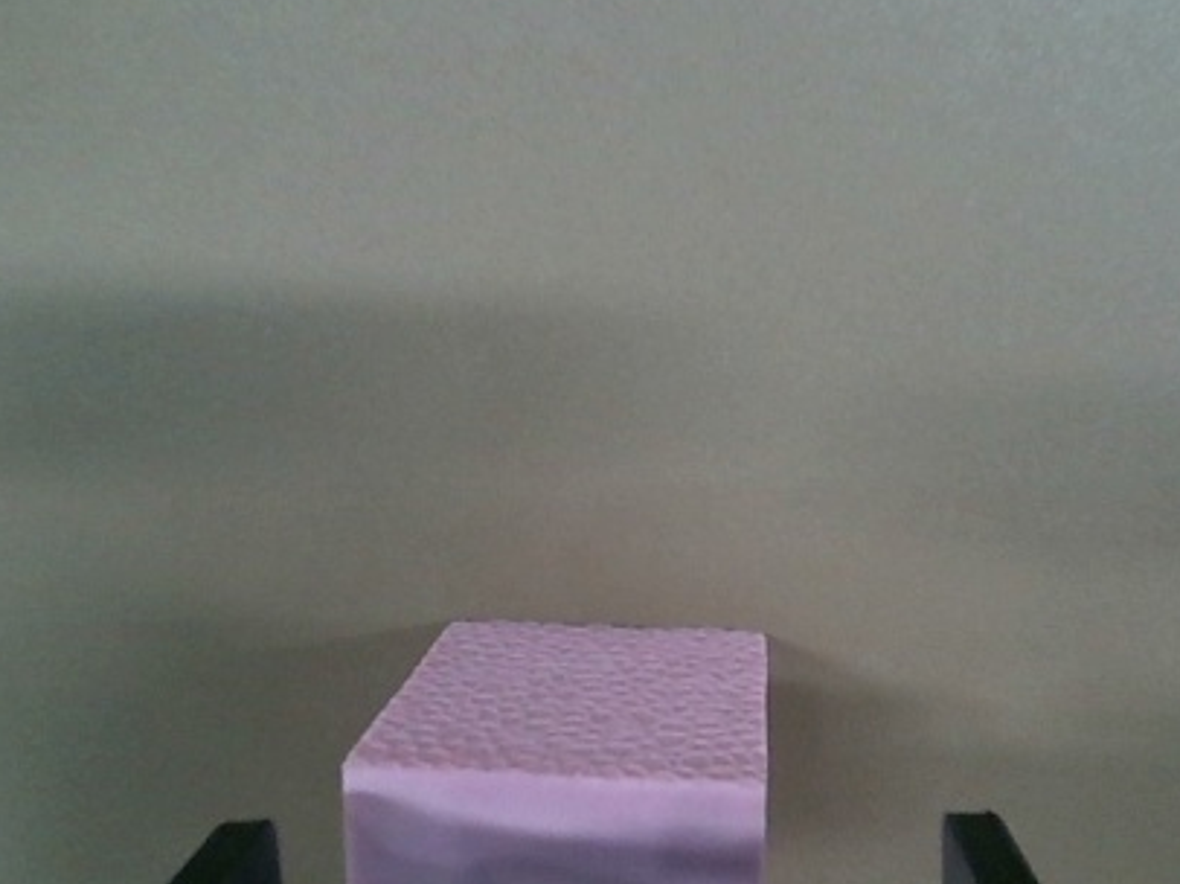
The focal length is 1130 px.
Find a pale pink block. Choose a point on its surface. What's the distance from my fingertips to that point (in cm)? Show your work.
Where the fingertips would meet: pixel (616, 833), depth ≈ 16.4 cm
Pale pink block: pixel (556, 795), depth ≈ 14.8 cm
Forward = object depth - fingertip depth = 14.8 - 16.4 = -1.6 cm
Right of the fingertips ≈ -0.7 cm
Down from the fingertips ≈ -1.1 cm
Straight-line distance = √(forward² + right² + down²) = √((-1.6)² + (-0.7)² + (-1.1)²) = 2.1 cm
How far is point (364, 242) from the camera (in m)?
0.20
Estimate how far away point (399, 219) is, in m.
0.19
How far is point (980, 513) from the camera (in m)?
0.20
